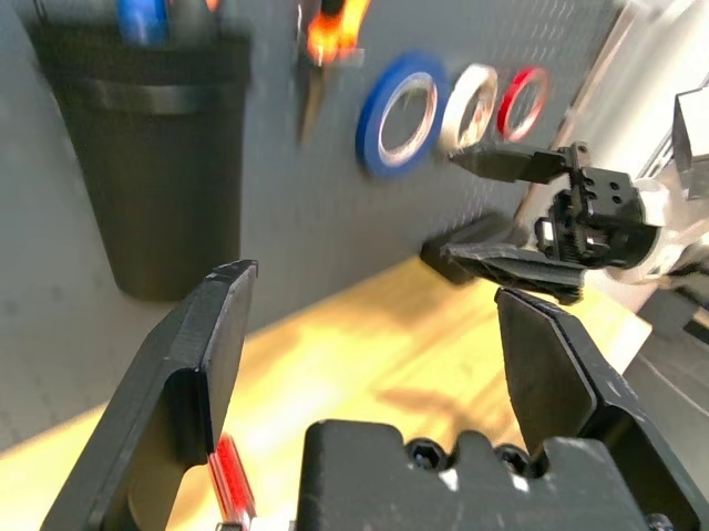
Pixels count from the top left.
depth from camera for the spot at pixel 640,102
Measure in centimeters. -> ~74.7 cm
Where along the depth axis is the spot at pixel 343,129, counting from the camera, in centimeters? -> ~36.1 cm
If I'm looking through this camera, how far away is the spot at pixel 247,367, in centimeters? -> ~43.6 cm
